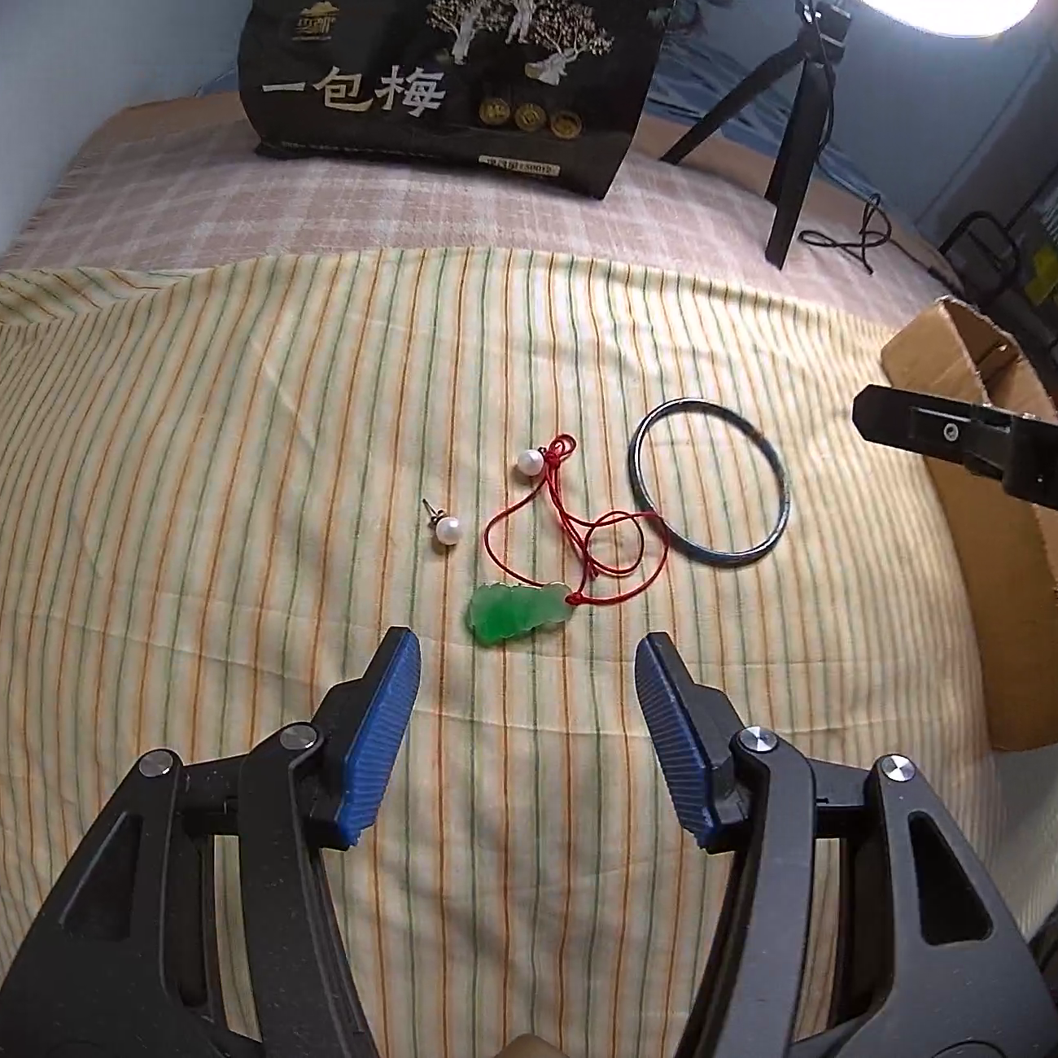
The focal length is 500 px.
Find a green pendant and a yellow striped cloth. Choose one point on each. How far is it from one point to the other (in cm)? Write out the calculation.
Green pendant: pixel (516, 613), depth ≈ 14.7 cm
Yellow striped cloth: pixel (197, 489), depth ≈ 13.9 cm
Offset in the image plane ≈ 11.1 cm
Depth offset = 14.7 − 13.9 = 0.8 cm
Distance = √(offset in the image plane² + depth offset²) = √(11.1² + 0.8²) = 11.1 cm
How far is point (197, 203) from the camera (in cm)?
19.8
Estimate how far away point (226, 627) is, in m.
0.13
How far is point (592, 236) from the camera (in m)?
0.23
